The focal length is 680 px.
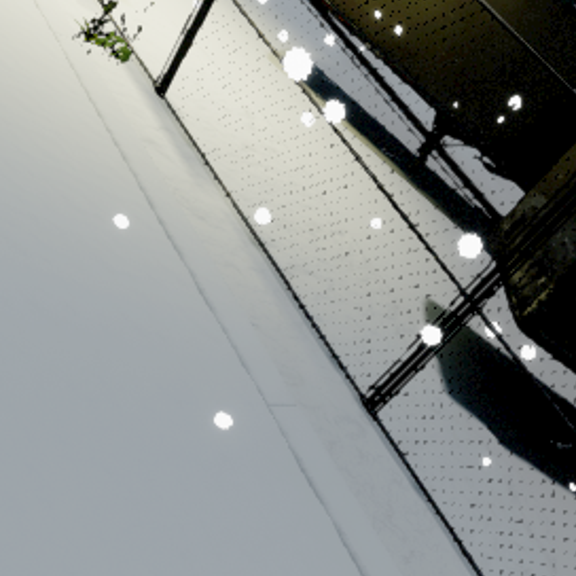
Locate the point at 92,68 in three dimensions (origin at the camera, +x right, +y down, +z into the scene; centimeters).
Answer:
(-198, -212, 789)

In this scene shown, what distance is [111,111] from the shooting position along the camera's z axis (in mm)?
7361

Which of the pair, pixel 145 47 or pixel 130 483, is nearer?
pixel 130 483

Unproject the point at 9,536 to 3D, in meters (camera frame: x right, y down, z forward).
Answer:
(-1.30, 1.18, 3.10)

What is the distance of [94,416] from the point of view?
4.01m

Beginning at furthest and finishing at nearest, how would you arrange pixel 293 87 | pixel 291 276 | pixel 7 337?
pixel 293 87, pixel 291 276, pixel 7 337

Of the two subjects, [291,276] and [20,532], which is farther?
[291,276]

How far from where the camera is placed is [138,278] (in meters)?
5.43

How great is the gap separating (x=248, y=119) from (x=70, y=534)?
319 inches

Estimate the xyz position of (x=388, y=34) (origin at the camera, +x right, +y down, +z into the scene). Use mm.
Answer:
(1929, -4463, 13804)

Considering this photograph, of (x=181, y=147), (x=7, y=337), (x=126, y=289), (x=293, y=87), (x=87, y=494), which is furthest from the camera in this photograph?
(x=293, y=87)

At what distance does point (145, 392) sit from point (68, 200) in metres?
1.97

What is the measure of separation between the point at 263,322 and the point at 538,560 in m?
3.55

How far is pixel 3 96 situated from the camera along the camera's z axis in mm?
6359

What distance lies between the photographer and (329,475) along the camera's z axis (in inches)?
189

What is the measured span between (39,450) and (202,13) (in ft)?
20.6

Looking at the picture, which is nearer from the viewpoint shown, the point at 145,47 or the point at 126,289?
the point at 126,289

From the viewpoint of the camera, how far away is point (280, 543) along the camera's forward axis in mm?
4044

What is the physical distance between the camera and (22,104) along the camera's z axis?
6.43 m

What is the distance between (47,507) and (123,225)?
248cm

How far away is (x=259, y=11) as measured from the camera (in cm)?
1729

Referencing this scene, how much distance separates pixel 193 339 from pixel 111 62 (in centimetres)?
487

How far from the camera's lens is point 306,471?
4726mm
